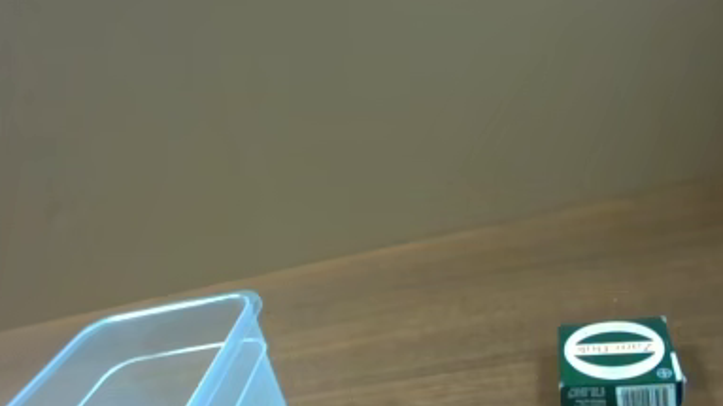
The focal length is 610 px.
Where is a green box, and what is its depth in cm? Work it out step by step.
Location: (622, 371)
Endpoints: (560, 370), (679, 363)
Span in the image = √((679 − 560)² + (370 − 363)²) = 119 px
Physical span ≈ 6.5 cm
Depth = focal length × physical span / span in the image = 610 × 6.5 / 119 = 33.3 cm
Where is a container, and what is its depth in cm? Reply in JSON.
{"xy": [155, 405], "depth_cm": 42.1}
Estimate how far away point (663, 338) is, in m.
0.364
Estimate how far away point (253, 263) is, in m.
0.658
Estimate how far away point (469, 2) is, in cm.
52.0
